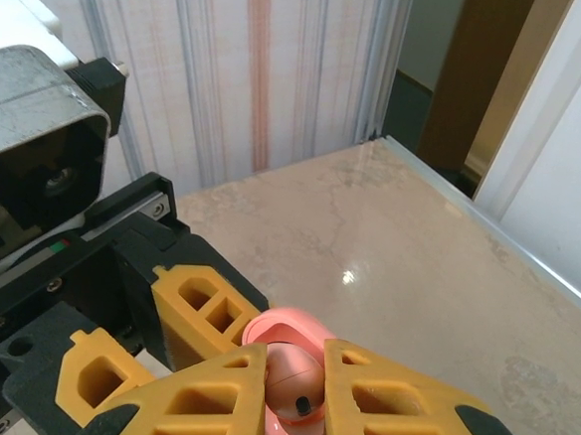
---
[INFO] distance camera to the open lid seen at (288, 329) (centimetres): 10.5
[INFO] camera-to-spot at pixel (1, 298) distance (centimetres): 11.2
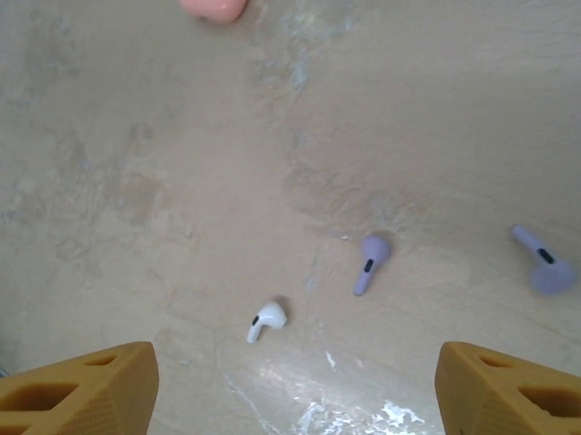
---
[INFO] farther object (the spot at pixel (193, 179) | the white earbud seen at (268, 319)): spot at pixel (193, 179)
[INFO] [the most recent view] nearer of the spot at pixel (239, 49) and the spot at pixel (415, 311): spot at pixel (415, 311)
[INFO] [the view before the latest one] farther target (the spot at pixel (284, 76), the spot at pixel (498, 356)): spot at pixel (284, 76)
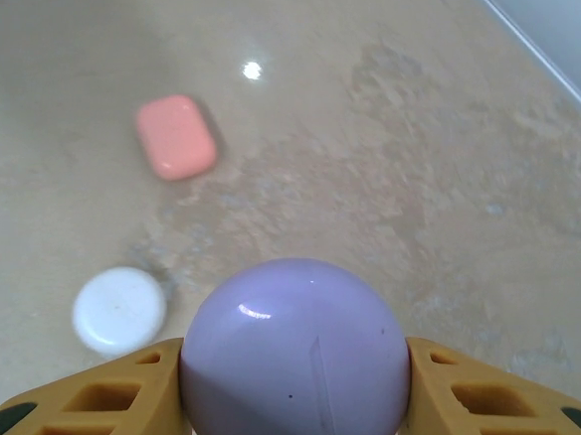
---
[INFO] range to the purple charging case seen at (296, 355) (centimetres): 7.3
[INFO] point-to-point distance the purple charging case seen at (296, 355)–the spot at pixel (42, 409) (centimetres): 4.3
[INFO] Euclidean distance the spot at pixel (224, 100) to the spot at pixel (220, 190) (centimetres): 7.5
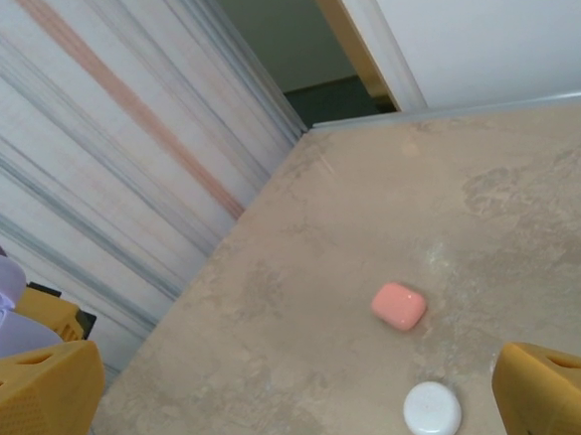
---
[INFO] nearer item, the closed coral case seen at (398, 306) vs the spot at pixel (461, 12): closed coral case seen at (398, 306)
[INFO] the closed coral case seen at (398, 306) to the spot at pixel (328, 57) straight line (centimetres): 295.1
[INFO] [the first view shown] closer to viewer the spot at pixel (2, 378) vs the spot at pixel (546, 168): spot at pixel (2, 378)
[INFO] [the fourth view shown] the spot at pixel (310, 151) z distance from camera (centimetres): 83.9
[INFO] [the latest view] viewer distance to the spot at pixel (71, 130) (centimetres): 68.5
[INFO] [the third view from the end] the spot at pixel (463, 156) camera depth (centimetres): 19.8
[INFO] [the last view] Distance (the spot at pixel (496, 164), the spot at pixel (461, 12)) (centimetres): 26.2
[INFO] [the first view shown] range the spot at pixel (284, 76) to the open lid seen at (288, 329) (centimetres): 63.2
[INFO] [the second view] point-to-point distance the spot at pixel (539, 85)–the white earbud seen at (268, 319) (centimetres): 18.6
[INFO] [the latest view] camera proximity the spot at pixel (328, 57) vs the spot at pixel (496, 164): spot at pixel (496, 164)
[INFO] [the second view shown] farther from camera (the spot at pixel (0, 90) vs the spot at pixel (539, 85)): spot at pixel (0, 90)
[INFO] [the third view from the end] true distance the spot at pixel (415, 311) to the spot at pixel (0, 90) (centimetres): 52.5
